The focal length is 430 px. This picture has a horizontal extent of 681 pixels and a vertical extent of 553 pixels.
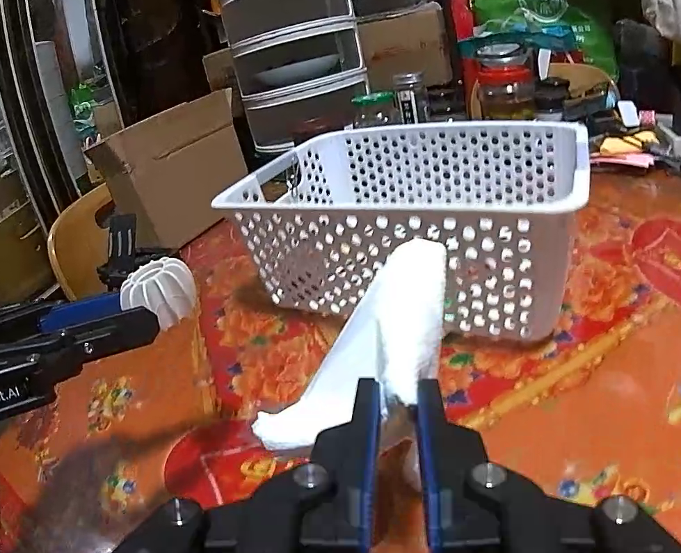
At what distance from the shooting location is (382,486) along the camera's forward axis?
240 mm

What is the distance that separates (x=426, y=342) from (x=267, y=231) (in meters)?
0.236

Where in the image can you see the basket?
(420, 226)

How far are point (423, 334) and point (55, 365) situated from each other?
0.484 ft

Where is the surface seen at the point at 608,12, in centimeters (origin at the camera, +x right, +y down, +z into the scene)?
(69.4, -72.5, 82.5)

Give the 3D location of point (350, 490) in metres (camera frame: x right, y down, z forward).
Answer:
(0.001, 0.041, 0.076)

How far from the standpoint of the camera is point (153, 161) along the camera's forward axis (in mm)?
560

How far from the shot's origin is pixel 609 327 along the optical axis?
0.293 metres

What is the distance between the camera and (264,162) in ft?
2.576

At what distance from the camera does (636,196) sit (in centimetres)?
44.8

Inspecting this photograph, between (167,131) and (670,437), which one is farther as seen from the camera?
(167,131)

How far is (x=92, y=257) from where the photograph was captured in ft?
2.284

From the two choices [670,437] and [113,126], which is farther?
[113,126]

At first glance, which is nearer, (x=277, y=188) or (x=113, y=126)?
(x=277, y=188)

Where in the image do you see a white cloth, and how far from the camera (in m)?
[392,330], 0.143 m

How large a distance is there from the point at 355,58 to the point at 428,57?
0.374 metres

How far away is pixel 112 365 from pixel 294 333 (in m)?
0.216

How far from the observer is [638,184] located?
0.472 m

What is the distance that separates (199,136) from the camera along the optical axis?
2.015ft

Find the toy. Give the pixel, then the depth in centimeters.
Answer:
(158, 292), 20.5 centimeters
